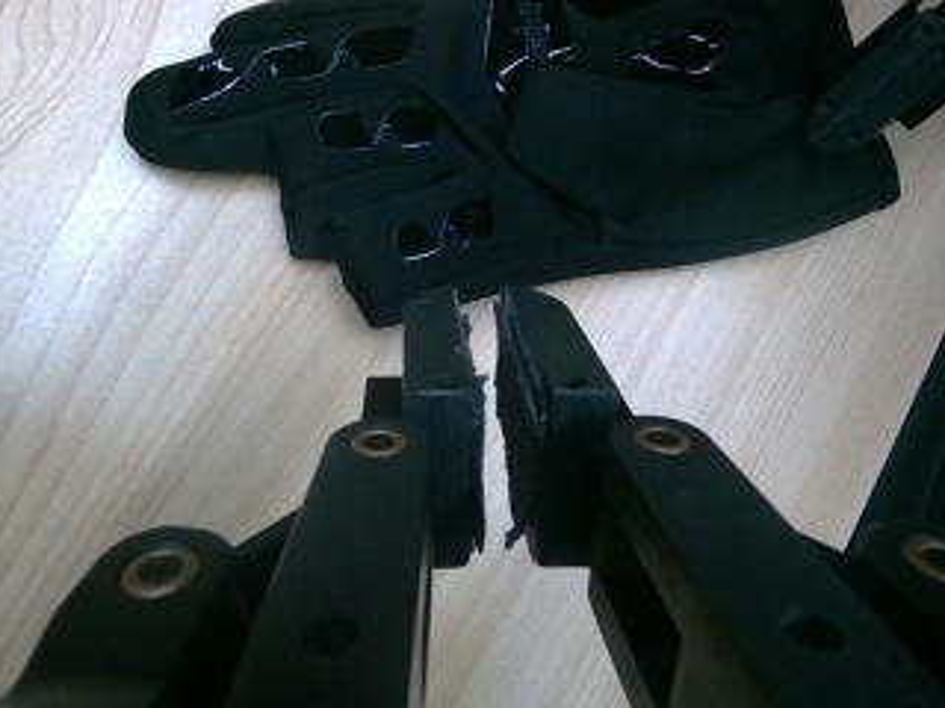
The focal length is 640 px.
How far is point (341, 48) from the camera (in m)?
0.17
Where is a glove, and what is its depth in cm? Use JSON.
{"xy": [500, 140], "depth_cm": 17.8}
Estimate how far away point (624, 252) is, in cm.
18.1
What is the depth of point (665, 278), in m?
0.20
